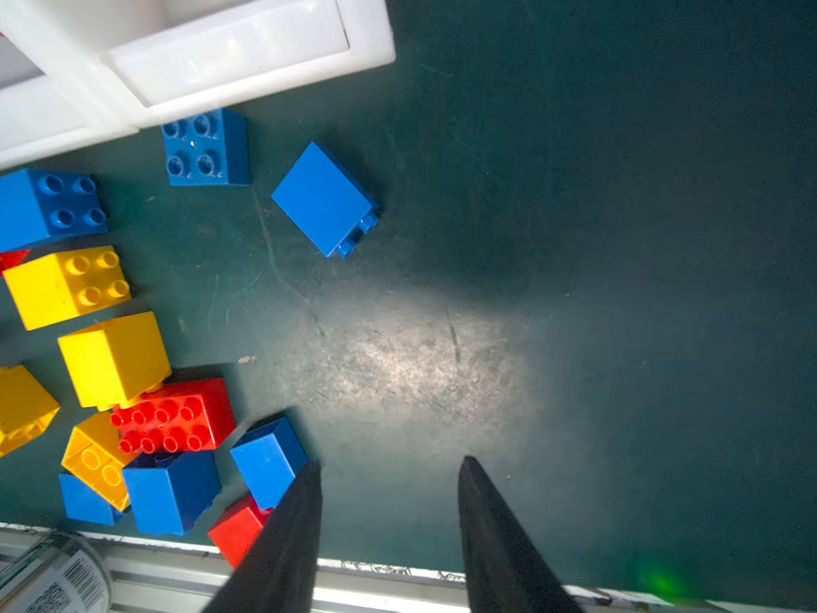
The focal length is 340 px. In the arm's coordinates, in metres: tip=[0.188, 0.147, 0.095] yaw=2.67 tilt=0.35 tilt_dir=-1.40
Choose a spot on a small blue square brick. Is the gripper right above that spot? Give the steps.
Small blue square brick: pixel (38, 207)
Going straight down, the gripper lands at: (414, 355)
Gap right in the image ~ -0.183 m
Gap up in the image ~ 0.070 m
Image right, in the arm's axes = (cos(yaw), sin(yaw)) = (cos(2.67), sin(2.67)) = (-0.891, 0.454)
Image up, in the arm's axes = (-sin(yaw), cos(yaw)) = (-0.454, -0.891)
Move = gap right * image right + gap up * image up = -0.183 * (-0.891, 0.454) + 0.070 * (-0.454, -0.891) = (0.131, -0.145) m
New position = tip + move = (0.188, 0.147) + (0.131, -0.145) = (0.319, 0.002) m
Distance to move = sqrt(0.131**2 + (-0.145)**2) = 0.195 m
Lined up (within 0.02 m)? 0.195 >= 0.02, so no
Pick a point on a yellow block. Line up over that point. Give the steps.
Yellow block: pixel (69, 284)
Going straight down, the gripper lands at: (414, 355)
Gap right in the image ~ -0.174 m
Gap up in the image ~ 0.033 m
Image right, in the arm's axes = (cos(yaw), sin(yaw)) = (cos(2.67), sin(2.67)) = (-0.891, 0.454)
Image up, in the arm's axes = (-sin(yaw), cos(yaw)) = (-0.454, -0.891)
Move = gap right * image right + gap up * image up = -0.174 * (-0.891, 0.454) + 0.033 * (-0.454, -0.891) = (0.140, -0.108) m
New position = tip + move = (0.188, 0.147) + (0.140, -0.108) = (0.328, 0.039) m
Distance to move = sqrt(0.140**2 + (-0.108)**2) = 0.177 m
Lined up to begin with (within 0.02 m)? 0.177 >= 0.02, so no
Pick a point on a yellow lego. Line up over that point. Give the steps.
Yellow lego: pixel (116, 358)
Going straight down, the gripper lands at: (414, 355)
Gap right in the image ~ -0.153 m
Gap up in the image ~ -0.003 m
Image right, in the arm's axes = (cos(yaw), sin(yaw)) = (cos(2.67), sin(2.67)) = (-0.891, 0.454)
Image up, in the arm's axes = (-sin(yaw), cos(yaw)) = (-0.454, -0.891)
Move = gap right * image right + gap up * image up = -0.153 * (-0.891, 0.454) + (-0.003) * (-0.454, -0.891) = (0.138, -0.067) m
New position = tip + move = (0.188, 0.147) + (0.138, -0.067) = (0.326, 0.080) m
Distance to move = sqrt(0.138**2 + (-0.067)**2) = 0.153 m
Lined up to begin with (within 0.02 m)? 0.153 >= 0.02, so no
